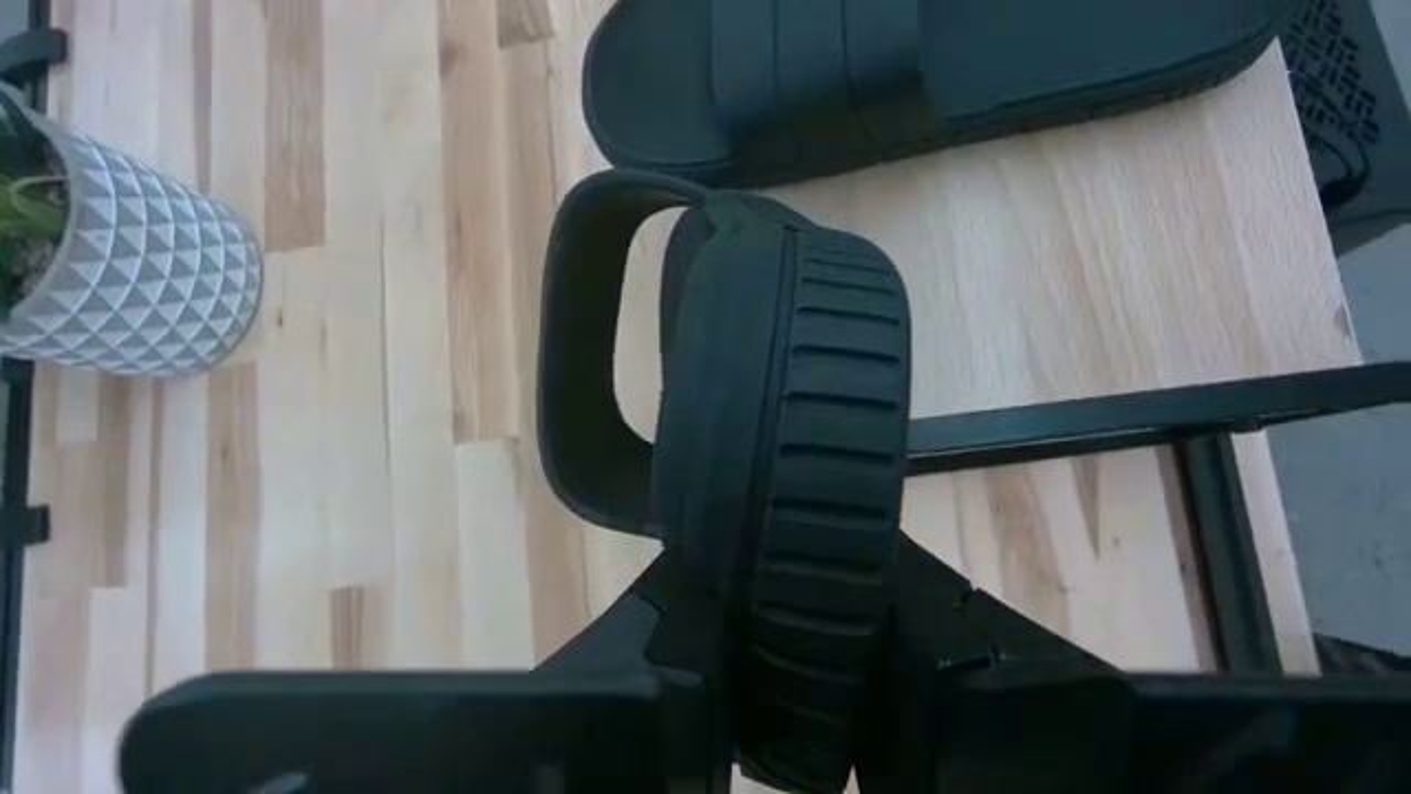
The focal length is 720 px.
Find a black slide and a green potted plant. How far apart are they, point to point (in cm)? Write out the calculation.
Black slide: pixel (746, 91), depth ≈ 23.0 cm
Green potted plant: pixel (128, 254), depth ≈ 38.4 cm
Offset across the image ≈ 32.7 cm
Depth offset = 38.4 − 23.0 = 15.4 cm
Distance = √(offset across the image² + depth offset²) = √(32.7² + 15.4²) = 36.1 cm
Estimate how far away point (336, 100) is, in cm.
49.1
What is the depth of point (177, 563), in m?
0.460
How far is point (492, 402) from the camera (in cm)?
44.0
